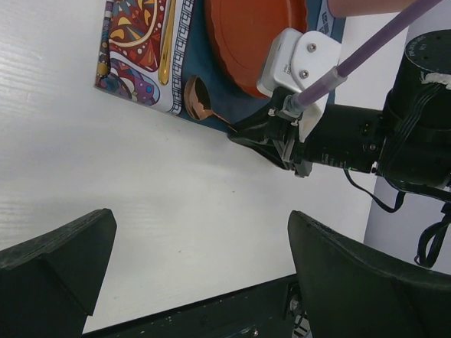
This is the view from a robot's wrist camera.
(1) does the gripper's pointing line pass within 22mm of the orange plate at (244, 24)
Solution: No.
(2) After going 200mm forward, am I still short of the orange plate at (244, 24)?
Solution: Yes.
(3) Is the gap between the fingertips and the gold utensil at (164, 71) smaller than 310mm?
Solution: Yes.
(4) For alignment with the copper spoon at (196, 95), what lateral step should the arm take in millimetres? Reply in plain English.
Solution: With respect to the gripper tips, the lateral displacement of the copper spoon at (196, 95) is 11mm left.
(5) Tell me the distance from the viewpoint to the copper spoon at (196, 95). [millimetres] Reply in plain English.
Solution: By my estimate, the copper spoon at (196, 95) is 303mm from the camera.
